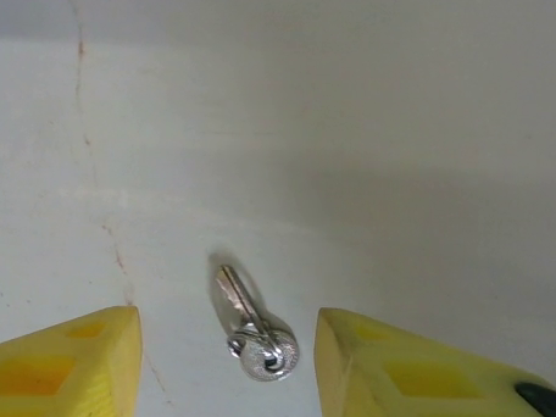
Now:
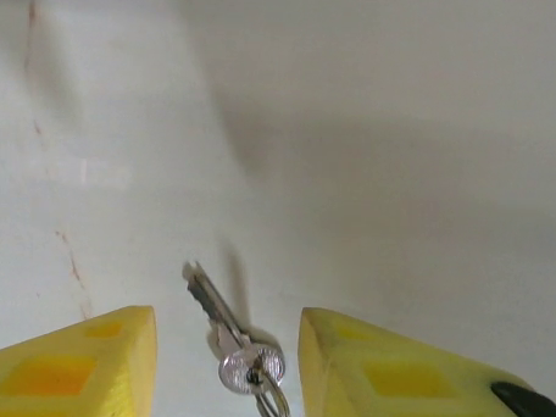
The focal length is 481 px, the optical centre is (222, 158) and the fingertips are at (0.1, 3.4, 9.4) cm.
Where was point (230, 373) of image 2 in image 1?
[250, 360]
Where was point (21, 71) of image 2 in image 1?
[73, 96]
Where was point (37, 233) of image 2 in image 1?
[89, 231]
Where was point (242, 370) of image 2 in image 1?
[260, 358]
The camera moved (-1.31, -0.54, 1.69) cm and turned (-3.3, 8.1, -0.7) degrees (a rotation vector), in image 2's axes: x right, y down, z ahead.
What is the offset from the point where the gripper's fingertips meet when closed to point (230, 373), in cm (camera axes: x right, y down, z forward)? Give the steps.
Match in image 1: (250, 360)
Lens distortion: small
Without the rotation = (250, 360) rotated by (3.3, -8.1, 0.7) degrees = (180, 328)
Disparity in x = 180 - 230 = -50 px
Pixels from centre = 180 - 222 = -42 px
Depth = (focal length * move right - pixels from centre * move ahead) / disparity = (481 * (-1.31) - (-42) * 1.69) / (-50) = (-630.11 - (-70.98)) / (-50) = -559.13 / (-50) = 11.2 cm
Right of the camera = (x - centre x) * depth / focal length = (230 - 222) * 11.2 / 481 = 0.2 cm
Down from the camera = (y - centre y) * depth / focal length = (373 - 158) * 11.2 / 481 = 5.0 cm
Offset = (right, down, depth) - fingertips = (0.2, 5.0, 11.2) - (0.1, 3.4, 9.4) = (0.1, 1.6, 1.8) cm
Between the fingers? no
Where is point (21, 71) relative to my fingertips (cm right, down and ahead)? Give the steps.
Match in image 1: (73, 96)
Lens distortion: small
Without the rotation = (73, 96) rotated by (3.3, -8.1, 0.7) degrees = (-6, 61)
Disparity in x = -6 - 21 = -27 px
Pixels from centre = -6 - 222 = -228 px
Depth = (focal length * move right - pixels from centre * move ahead) / disparity = (481 * (-1.31) - (-228) * 1.69) / (-27) = (-630.11 - (-385.32)) / (-27) = -244.79 / (-27) = 9.1 cm
Right of the camera = (x - centre x) * depth / focal length = (21 - 222) * 9.1 / 481 = -3.8 cm
Down from the camera = (y - centre y) * depth / focal length = (71 - 158) * 9.1 / 481 = -1.6 cm
Offset = (right, down, depth) - fingertips = (-3.8, -1.6, 9.1) - (0.1, 3.4, 9.4) = (-3.9, -5.0, -0.3) cm
Between the fingers? no
